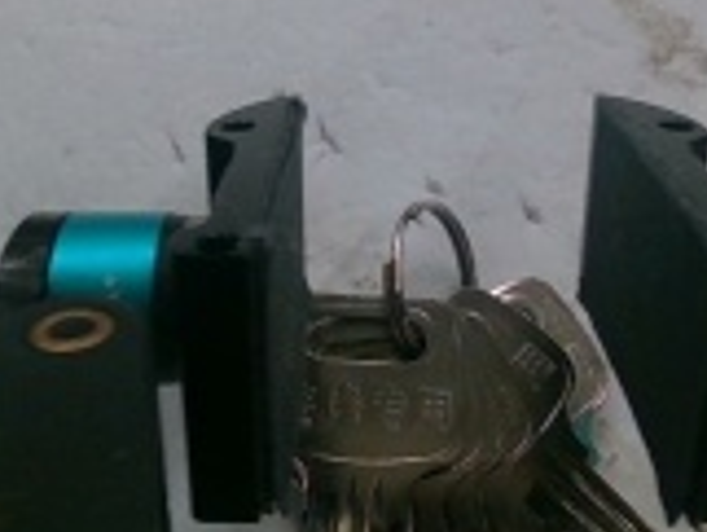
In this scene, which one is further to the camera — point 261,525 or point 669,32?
point 669,32

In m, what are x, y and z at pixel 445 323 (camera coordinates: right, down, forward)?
(0.011, 0.007, 0.118)

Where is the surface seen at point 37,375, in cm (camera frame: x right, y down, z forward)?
(-2.2, 0.7, 6.7)

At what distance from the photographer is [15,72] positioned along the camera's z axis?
0.13 metres

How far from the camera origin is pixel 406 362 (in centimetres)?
11.3

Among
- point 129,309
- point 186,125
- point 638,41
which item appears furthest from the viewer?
point 638,41

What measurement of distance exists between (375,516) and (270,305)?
0.137 feet

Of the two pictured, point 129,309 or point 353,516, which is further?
point 353,516

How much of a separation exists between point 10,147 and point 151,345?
0.06 metres

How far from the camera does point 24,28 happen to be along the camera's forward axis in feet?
0.43

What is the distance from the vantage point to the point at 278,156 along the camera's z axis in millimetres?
89

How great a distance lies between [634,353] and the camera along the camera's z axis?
0.09 m

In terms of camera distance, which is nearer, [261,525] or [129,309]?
[129,309]

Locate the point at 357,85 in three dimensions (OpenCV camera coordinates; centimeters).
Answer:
(0.1, -2.7, 13.8)

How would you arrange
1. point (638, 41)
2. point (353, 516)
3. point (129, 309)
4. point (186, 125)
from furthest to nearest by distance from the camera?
point (638, 41) > point (186, 125) > point (353, 516) > point (129, 309)

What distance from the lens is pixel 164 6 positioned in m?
0.14

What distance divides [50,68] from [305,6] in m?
0.04

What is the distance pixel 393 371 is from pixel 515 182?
0.04m

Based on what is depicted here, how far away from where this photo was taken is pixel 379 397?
0.362ft

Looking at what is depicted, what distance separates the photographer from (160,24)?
137mm

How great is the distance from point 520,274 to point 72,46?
70 mm

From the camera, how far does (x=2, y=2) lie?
0.13 metres

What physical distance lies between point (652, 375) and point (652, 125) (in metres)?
0.03
